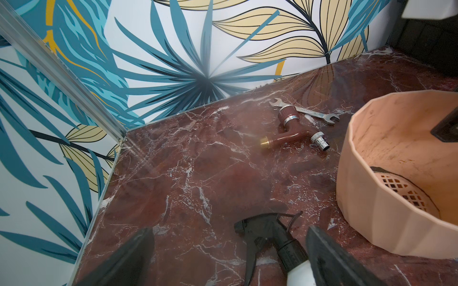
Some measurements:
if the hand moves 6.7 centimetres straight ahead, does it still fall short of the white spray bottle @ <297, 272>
No

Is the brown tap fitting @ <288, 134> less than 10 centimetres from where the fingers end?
No

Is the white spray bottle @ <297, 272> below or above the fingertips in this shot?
Below

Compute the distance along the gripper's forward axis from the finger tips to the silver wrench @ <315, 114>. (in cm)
26.2 centimetres

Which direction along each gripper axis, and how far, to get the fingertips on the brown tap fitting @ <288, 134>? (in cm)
Right by 11.2 centimetres, then down by 3.5 centimetres, then forward by 21.0 centimetres

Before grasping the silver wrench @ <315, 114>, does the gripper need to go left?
No

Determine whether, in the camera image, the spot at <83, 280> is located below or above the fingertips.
Below

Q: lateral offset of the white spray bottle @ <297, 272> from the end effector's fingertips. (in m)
Right by 0.071 metres

